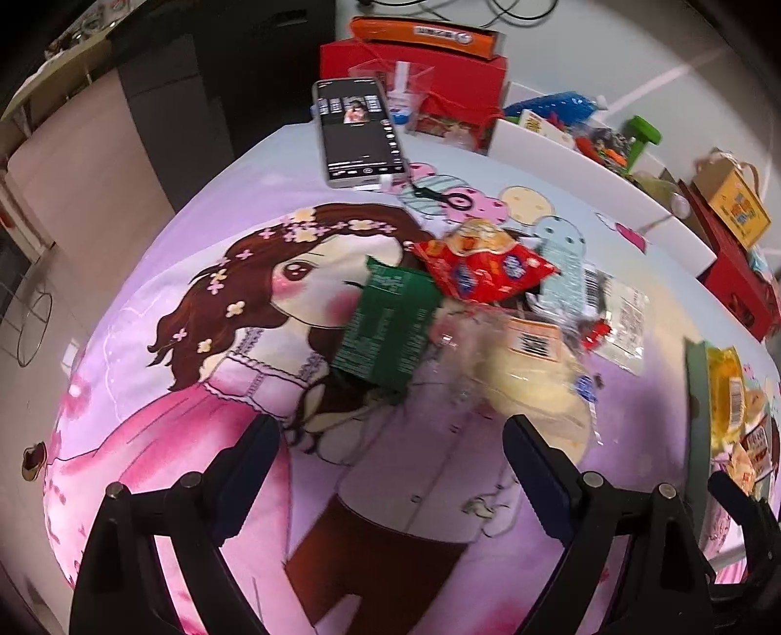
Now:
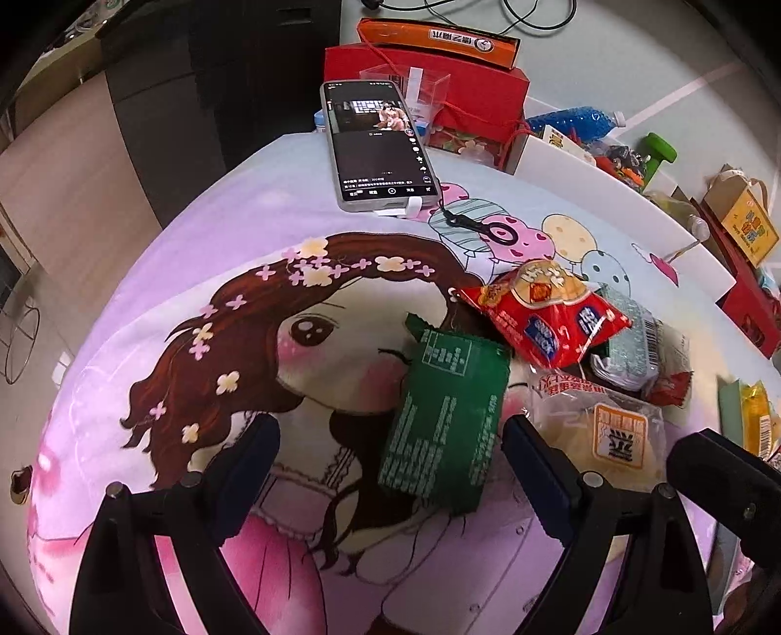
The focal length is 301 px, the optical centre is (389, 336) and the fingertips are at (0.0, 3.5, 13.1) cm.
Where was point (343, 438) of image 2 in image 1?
[316, 346]
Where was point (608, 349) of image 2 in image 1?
[542, 289]
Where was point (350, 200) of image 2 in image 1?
[334, 179]
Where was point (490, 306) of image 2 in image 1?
[433, 255]
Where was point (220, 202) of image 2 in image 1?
[230, 183]
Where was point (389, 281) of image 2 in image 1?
[358, 236]
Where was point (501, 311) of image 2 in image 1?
[439, 256]
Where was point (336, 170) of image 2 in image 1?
[324, 155]
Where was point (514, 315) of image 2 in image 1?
[448, 260]
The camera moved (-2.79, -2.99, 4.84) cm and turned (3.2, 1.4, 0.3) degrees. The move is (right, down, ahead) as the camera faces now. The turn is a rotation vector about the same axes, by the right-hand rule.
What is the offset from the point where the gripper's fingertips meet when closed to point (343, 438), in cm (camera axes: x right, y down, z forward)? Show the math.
Same point in image 1: (316, 346)
Lens distortion: small
Without the rotation = (316, 346) rotated by (-3.2, -1.4, -0.3) degrees = (308, 363)
Disparity in y = 363 - 438 = -75 px
Pixels from centre = 363 - 336 = 27 px
Depth = (focal length * move down - pixels from centre * move ahead) / disparity = (301 * (-2.99) - 27 * 4.84) / (-75) = (-899.99 - 130.68) / (-75) = -1030.67 / (-75) = 13.7 cm
Right of the camera ≈ -2.2 cm
Down from the camera ≈ 4.9 cm
From the fingertips = (right, down, depth) - fingertips = (-2.2, 4.9, 13.7) - (0.0, 3.5, 13.1) = (-2.2, 1.4, 0.6) cm
Between the fingers? maybe
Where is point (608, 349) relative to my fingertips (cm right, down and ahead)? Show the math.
Same point in image 1: (542, 289)
Lens distortion: too large to triangulate
Depth ≈ 13.8 cm
Right of the camera ≈ 12.6 cm
Down from the camera ≈ 0.8 cm
From the fingertips = (right, down, depth) - fingertips = (12.6, 0.8, 13.8) - (0.0, 3.5, 13.1) = (12.6, -2.7, 0.7) cm
Between the fingers? no
